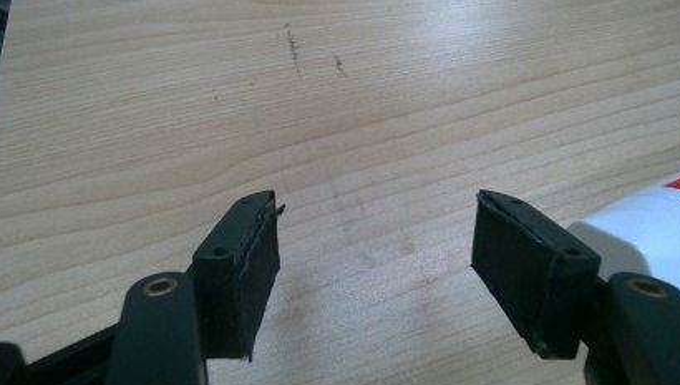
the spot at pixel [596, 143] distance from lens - 16 cm
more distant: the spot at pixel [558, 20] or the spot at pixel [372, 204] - the spot at pixel [558, 20]
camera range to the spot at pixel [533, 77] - 18 cm
